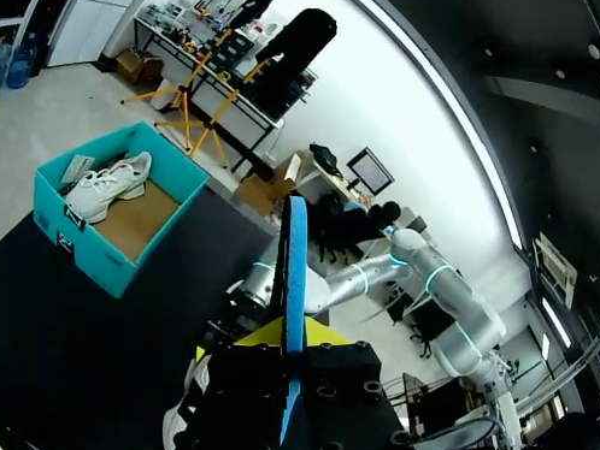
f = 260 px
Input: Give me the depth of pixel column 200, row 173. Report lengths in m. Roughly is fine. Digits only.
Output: 0.70
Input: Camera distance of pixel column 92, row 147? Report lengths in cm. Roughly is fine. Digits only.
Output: 43
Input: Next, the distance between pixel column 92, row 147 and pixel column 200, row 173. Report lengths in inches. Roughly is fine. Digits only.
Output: 13
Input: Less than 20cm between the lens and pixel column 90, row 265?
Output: no
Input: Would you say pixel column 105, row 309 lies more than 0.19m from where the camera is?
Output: yes
